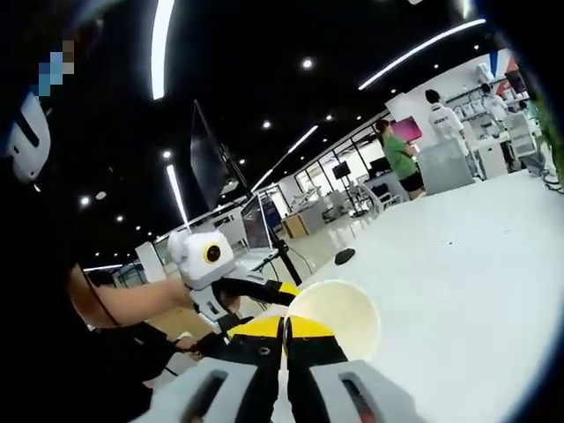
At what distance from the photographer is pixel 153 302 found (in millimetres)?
257

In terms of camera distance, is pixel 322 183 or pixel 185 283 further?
pixel 322 183

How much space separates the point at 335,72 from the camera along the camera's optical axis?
2380 millimetres

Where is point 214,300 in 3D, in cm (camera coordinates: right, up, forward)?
(-8.7, -9.4, 21.1)

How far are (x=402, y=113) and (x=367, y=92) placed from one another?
1.123 metres

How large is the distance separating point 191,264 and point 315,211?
5.075 metres

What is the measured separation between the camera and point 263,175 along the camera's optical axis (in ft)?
17.716

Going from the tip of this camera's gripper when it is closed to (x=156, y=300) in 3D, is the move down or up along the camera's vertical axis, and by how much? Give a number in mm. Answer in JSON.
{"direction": "down", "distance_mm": 78}

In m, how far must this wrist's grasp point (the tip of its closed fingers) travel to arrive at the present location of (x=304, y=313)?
0.010

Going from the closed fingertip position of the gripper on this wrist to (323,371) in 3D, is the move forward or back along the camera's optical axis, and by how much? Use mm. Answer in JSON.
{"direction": "back", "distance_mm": 76}

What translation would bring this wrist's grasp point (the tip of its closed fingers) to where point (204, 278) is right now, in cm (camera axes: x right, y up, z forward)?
(-11.5, -1.3, 9.4)

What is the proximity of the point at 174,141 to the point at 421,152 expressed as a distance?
3.224m

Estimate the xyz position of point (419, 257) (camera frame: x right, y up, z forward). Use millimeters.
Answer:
(395, -91, 429)

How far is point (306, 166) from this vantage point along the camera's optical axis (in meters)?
5.782

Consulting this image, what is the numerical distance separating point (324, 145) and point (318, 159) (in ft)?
1.689

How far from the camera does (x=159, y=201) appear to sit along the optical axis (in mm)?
3867

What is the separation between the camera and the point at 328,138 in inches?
201.59

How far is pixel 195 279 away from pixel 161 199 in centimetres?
469.0

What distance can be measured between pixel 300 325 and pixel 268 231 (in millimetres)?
643

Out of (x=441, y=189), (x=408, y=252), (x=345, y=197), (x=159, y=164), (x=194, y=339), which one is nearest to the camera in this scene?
(x=408, y=252)

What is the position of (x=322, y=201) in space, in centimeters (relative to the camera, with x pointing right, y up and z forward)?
(112.6, 71.9, 523.7)

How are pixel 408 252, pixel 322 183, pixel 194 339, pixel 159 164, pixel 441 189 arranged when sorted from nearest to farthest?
pixel 408 252 < pixel 194 339 < pixel 441 189 < pixel 159 164 < pixel 322 183

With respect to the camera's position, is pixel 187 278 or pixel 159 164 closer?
pixel 187 278

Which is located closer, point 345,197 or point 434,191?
point 434,191

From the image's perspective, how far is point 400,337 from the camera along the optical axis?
239 mm

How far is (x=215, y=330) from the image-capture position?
0.182 metres

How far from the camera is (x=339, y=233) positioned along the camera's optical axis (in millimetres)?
3739
